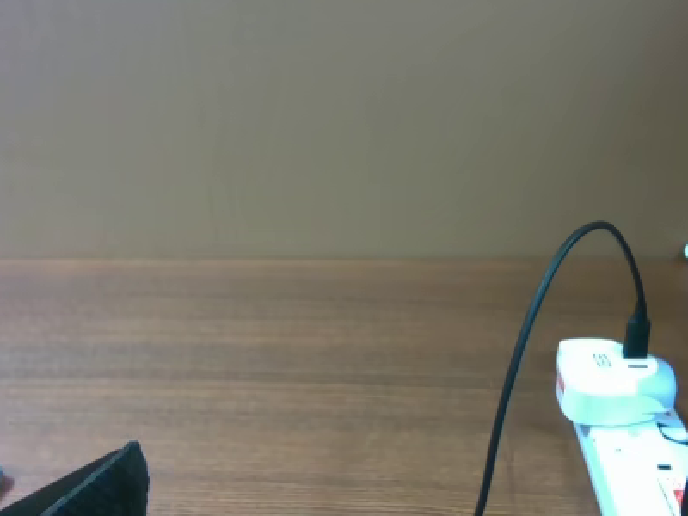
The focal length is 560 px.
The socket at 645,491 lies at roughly 10.7 inches from the camera.
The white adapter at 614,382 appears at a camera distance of 12.3 inches.
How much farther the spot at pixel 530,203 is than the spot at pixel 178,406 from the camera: 7.0 inches.
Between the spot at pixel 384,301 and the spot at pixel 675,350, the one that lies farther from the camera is the spot at pixel 384,301.
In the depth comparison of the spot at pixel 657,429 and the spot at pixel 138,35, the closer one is the spot at pixel 657,429.
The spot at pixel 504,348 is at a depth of 17.7 inches.
